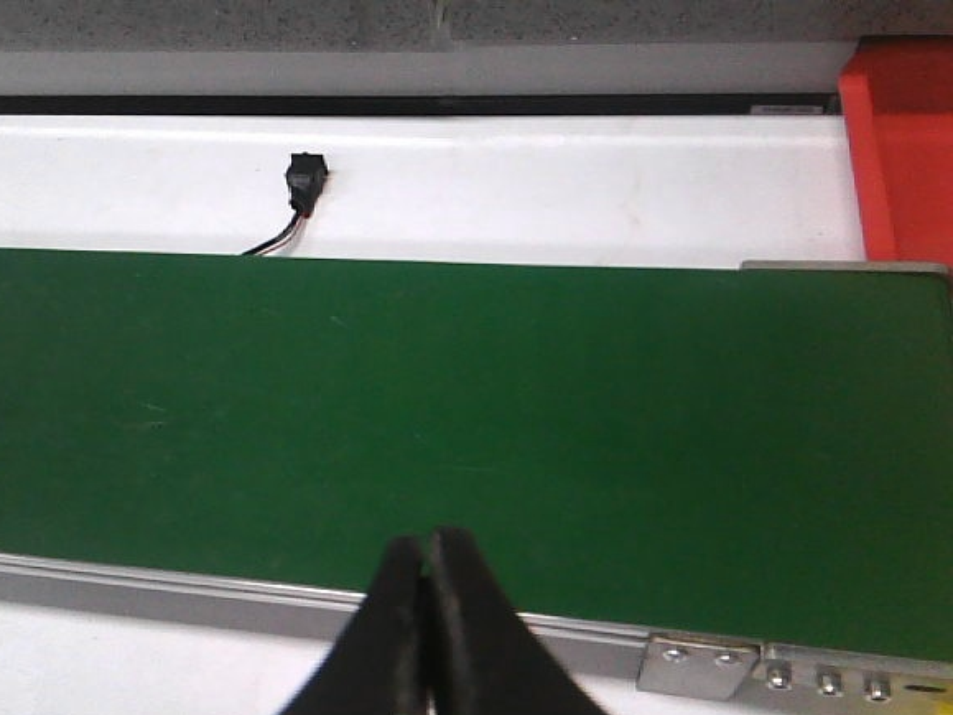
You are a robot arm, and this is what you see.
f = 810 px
Question: How far apart are the jaw tips and the red tray @ (899, 149) in cm? Answer in a sentence.
Answer: The gap from the gripper tips to the red tray @ (899, 149) is around 43.6cm.

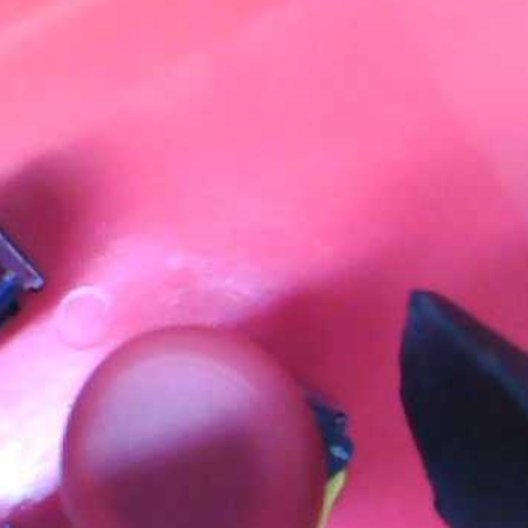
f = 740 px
Question: How far apart are the jaw tips and the red button @ (189, 429) in cm? Answer in a sentence.
Answer: The gap from the gripper tips to the red button @ (189, 429) is around 1.6cm.

